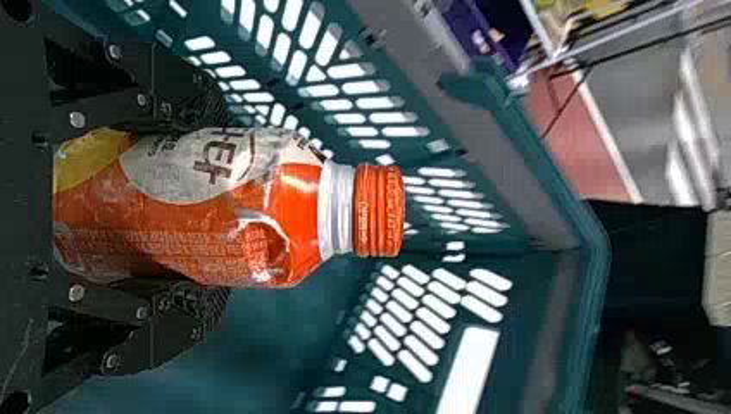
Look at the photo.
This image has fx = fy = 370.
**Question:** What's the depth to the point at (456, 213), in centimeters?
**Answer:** The camera is 31 centimeters from the point at (456, 213).

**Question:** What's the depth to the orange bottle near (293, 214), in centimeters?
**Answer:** The camera is 14 centimeters from the orange bottle near (293, 214).

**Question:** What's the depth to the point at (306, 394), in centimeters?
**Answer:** The camera is 38 centimeters from the point at (306, 394).

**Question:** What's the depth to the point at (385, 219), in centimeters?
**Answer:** The camera is 15 centimeters from the point at (385, 219).

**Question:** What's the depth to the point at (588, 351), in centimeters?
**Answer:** The camera is 24 centimeters from the point at (588, 351).

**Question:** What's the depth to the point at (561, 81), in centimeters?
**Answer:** The camera is 265 centimeters from the point at (561, 81).

